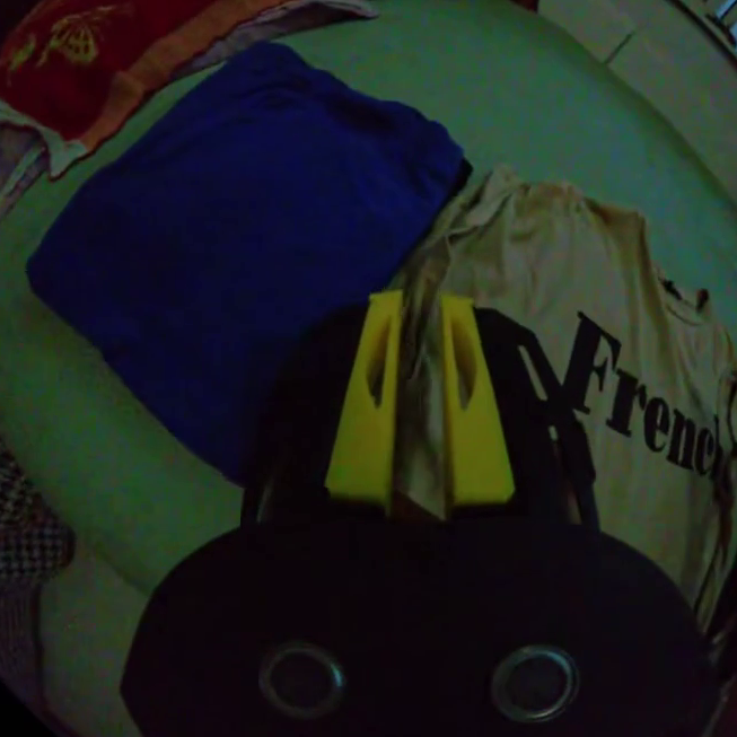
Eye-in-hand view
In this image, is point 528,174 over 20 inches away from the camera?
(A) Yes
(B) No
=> (B)
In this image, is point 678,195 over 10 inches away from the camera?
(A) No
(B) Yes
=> (B)
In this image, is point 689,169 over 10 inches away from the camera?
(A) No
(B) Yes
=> (B)
